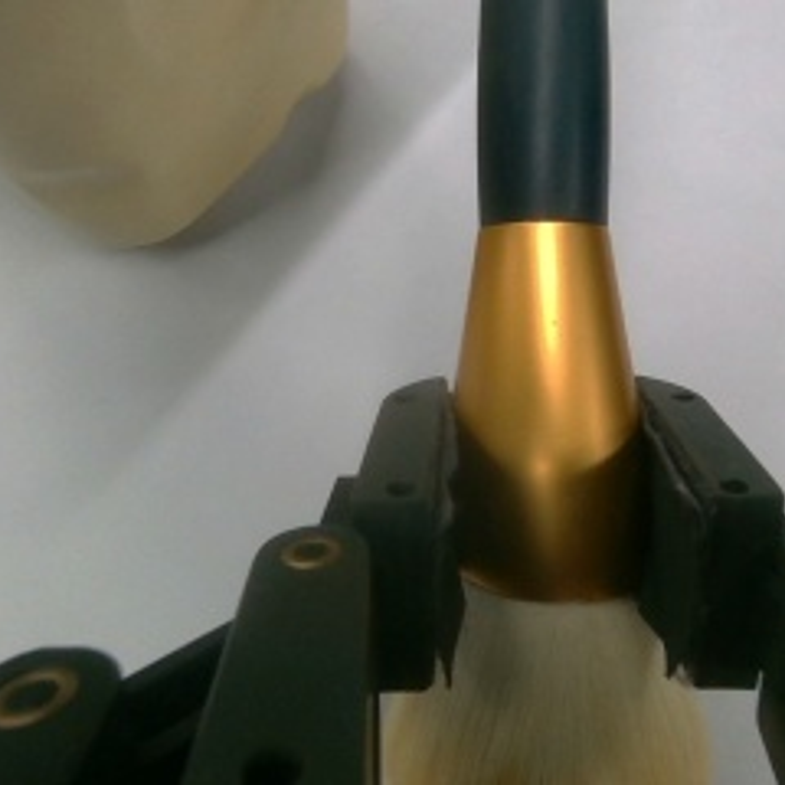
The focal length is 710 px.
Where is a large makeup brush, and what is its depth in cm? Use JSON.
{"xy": [560, 711], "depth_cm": 7.8}
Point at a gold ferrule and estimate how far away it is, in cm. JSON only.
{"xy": [544, 403], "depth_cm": 7.6}
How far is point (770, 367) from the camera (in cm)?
17.3
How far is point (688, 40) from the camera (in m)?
0.187
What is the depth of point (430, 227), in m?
0.168
